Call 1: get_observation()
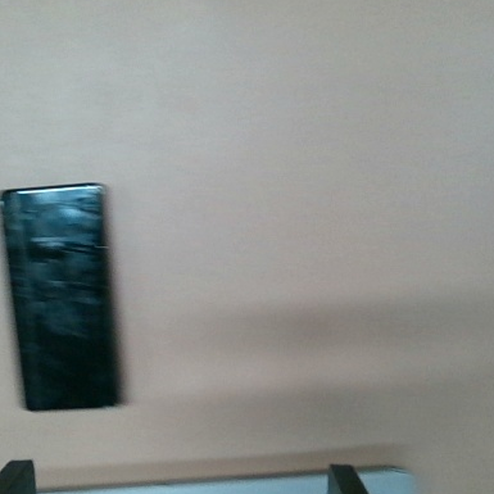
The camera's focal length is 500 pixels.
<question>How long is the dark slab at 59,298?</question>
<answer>About 16.2 centimetres.</answer>
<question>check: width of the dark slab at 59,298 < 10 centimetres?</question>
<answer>Yes.</answer>
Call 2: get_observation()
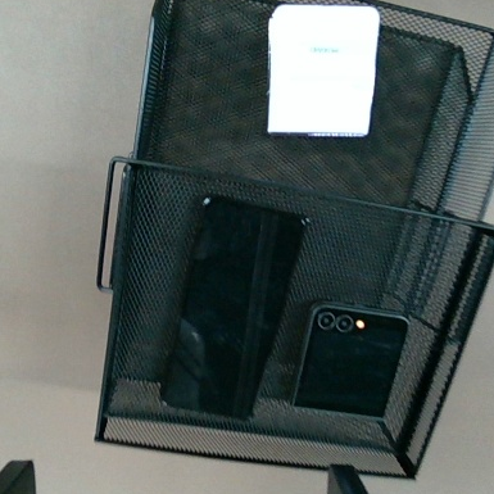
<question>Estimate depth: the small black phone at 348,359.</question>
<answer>About 36.1 centimetres.</answer>
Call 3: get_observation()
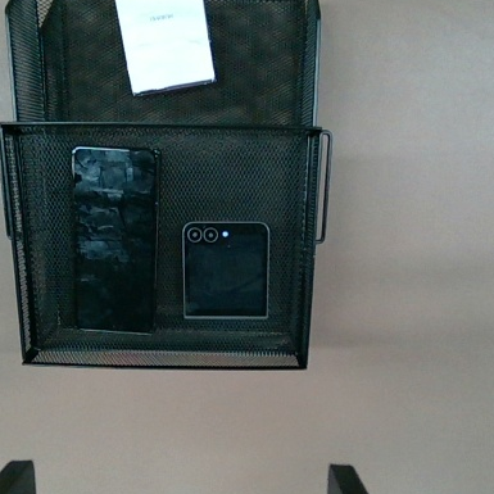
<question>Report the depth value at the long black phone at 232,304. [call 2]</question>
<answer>About 34.5 centimetres.</answer>
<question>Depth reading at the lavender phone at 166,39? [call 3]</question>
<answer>About 42.5 centimetres.</answer>
